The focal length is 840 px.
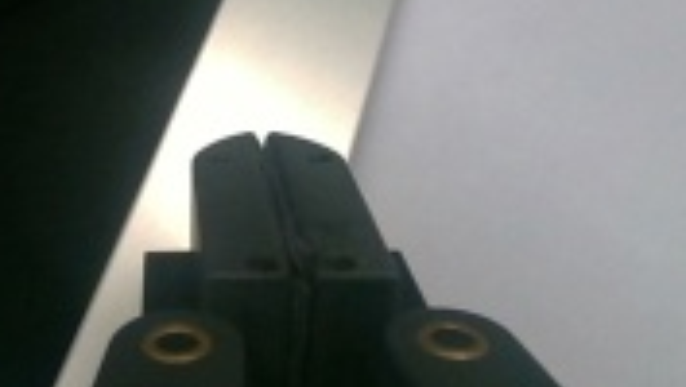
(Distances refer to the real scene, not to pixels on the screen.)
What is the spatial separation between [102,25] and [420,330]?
0.09m

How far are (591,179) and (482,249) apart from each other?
2.5 cm

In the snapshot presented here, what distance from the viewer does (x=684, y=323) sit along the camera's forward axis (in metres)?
0.14

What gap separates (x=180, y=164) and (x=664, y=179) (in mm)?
82

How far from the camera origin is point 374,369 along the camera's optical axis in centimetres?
7.6

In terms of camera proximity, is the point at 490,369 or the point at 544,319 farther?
the point at 544,319

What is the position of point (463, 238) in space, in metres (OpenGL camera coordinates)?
(0.018, -0.007, -0.140)

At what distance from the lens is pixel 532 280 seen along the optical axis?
0.458 ft

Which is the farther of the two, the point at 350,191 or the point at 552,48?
the point at 552,48

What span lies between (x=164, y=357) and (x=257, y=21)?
9.4 centimetres

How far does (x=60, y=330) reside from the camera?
0.12 m

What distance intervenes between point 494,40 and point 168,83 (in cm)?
6.1

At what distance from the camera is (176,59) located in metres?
0.14

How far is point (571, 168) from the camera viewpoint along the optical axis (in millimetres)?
151

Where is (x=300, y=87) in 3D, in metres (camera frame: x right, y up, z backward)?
(-0.008, 0.019, -0.147)

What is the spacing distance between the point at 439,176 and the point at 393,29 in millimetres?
31

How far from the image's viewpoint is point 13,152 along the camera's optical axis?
0.13m

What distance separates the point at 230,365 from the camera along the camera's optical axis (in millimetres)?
68

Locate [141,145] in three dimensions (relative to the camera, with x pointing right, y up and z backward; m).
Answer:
(-0.033, 0.008, -0.135)

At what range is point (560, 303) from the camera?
139 mm

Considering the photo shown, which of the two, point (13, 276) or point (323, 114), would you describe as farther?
point (323, 114)

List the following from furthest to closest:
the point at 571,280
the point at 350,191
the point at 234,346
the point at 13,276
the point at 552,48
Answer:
1. the point at 552,48
2. the point at 571,280
3. the point at 13,276
4. the point at 350,191
5. the point at 234,346

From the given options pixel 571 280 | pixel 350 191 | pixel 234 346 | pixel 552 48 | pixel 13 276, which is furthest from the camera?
pixel 552 48
